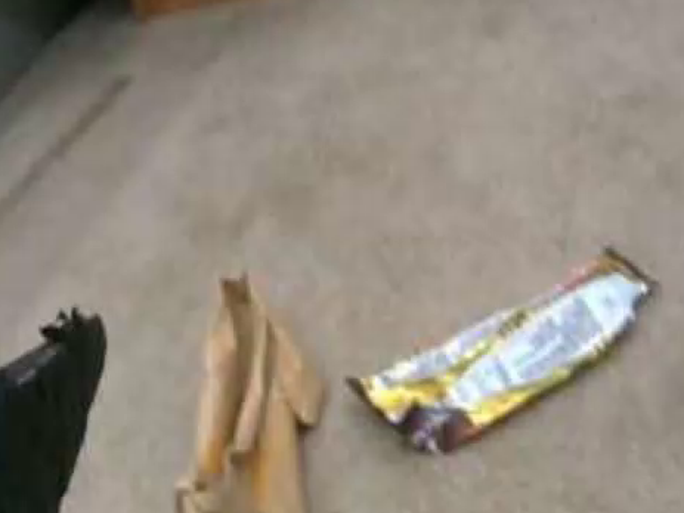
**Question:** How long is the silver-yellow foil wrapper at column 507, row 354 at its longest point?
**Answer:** 193 mm

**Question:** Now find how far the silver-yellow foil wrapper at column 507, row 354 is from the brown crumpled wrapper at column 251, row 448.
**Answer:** 173 mm

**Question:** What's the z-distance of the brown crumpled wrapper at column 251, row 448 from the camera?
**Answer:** 427 mm

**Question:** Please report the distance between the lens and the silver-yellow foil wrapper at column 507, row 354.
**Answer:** 473 mm

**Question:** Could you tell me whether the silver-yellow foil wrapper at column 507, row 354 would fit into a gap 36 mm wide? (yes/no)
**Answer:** no

